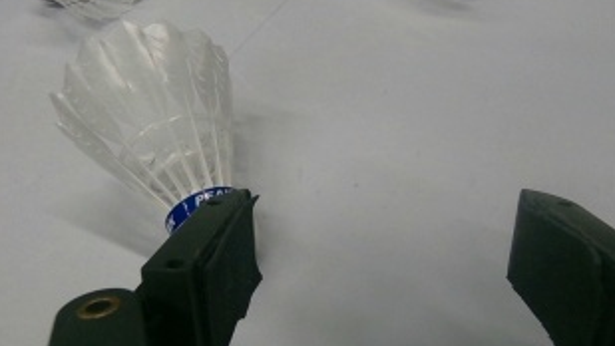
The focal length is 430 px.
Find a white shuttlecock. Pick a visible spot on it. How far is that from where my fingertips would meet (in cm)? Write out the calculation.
Where the fingertips would meet: pixel (383, 233), depth ≈ 11.2 cm
White shuttlecock: pixel (144, 110), depth ≈ 13.4 cm
Ahead = object depth - fingertip depth = 13.4 - 11.2 = 2.2 cm
Right of the fingertips ≈ -7.3 cm
Down from the fingertips ≈ -3.7 cm
Distance = √(ahead² + right² + down²) = √(2.2² + (-7.3)² + (-3.7)²) = 8.5 cm
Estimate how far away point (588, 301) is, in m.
0.072
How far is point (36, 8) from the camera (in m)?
0.295
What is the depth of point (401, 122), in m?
0.173
